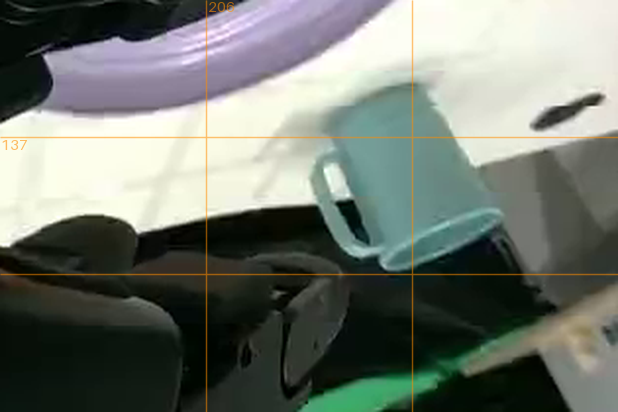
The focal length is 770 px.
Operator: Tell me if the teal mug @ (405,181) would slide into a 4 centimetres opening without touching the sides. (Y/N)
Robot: N
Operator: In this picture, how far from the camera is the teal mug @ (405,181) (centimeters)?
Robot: About 44.2 centimetres
